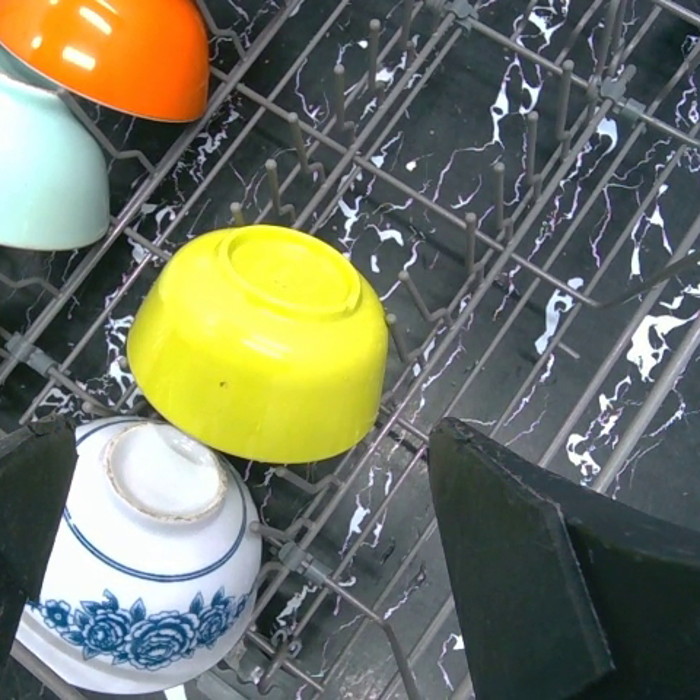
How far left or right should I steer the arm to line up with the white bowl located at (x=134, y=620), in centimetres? 4.2 cm to the left
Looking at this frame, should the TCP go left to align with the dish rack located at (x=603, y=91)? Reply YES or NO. NO
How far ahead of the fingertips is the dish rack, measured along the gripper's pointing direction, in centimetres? ~29.2 cm
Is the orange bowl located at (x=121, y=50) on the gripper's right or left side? Left
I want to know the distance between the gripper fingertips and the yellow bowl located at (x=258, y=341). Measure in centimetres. ~8.0 cm
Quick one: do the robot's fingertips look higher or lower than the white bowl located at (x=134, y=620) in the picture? Higher
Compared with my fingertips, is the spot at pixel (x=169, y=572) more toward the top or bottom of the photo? Bottom
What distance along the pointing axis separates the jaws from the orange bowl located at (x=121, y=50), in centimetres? ~21.6 cm
